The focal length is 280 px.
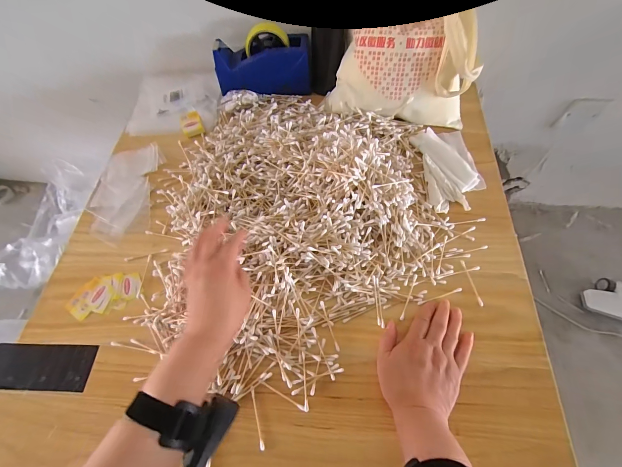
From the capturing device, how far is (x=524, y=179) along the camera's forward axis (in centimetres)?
94.4

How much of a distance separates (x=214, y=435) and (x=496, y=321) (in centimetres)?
40.4

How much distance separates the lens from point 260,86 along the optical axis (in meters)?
0.61

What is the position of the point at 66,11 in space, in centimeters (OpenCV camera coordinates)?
(-98.1, -89.2, 112.7)

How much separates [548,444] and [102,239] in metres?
0.73

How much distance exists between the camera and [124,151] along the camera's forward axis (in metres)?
0.58

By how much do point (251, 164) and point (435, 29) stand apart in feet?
1.28

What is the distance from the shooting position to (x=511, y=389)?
37.6 centimetres

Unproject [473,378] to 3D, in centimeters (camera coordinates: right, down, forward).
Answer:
(22.2, 19.8, 38.4)

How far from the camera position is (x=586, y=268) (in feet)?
3.09

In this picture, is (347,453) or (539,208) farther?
(539,208)

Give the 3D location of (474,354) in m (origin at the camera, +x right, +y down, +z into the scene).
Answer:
(0.231, 0.171, 0.397)

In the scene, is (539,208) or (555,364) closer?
(555,364)

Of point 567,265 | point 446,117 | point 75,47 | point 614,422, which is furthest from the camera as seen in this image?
point 75,47

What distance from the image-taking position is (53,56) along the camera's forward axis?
3.682ft

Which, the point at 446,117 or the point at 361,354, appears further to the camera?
the point at 446,117

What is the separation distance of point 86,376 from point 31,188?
4.469 ft

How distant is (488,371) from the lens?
0.39m

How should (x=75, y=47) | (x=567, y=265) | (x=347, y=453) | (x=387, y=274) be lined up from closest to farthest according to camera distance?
(x=347, y=453)
(x=387, y=274)
(x=567, y=265)
(x=75, y=47)

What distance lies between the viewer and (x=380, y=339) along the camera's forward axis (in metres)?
0.40

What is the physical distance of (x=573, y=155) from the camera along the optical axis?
0.83 metres

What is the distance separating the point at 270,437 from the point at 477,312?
34.1 cm

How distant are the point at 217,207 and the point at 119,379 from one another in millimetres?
292
